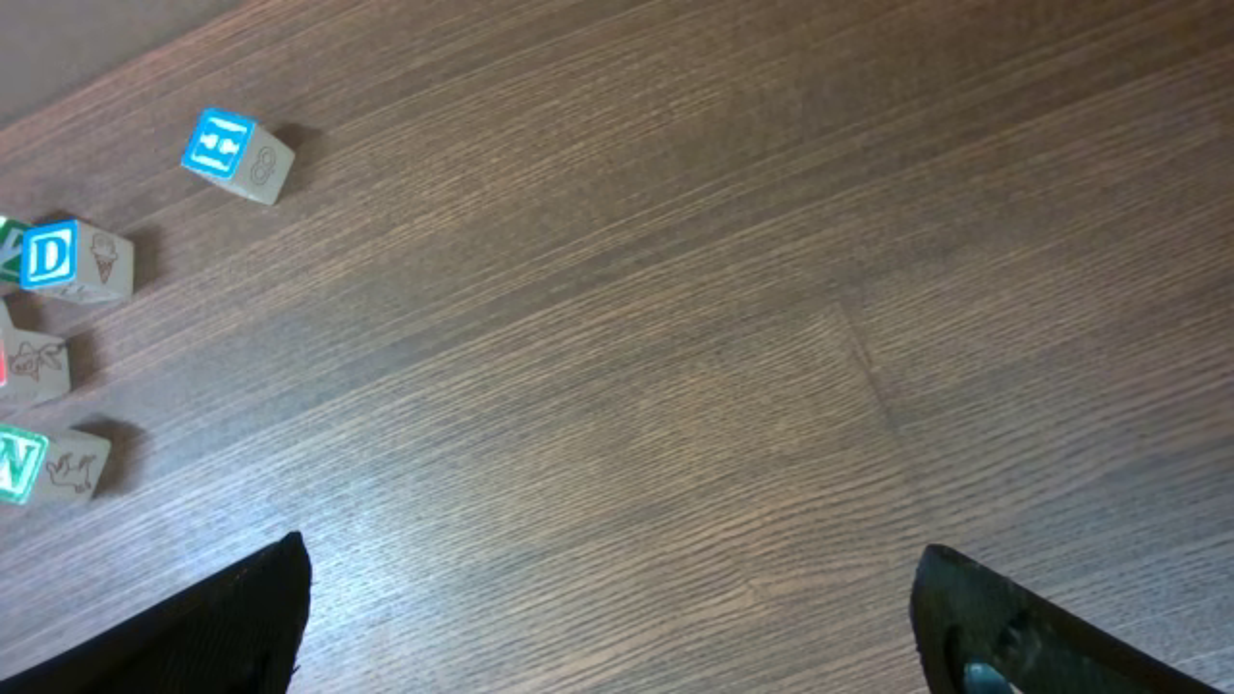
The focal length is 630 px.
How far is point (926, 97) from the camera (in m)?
0.274
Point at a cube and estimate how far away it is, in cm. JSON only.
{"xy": [238, 155], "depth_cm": 28.5}
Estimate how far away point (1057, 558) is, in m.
0.231
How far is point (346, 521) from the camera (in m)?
0.274
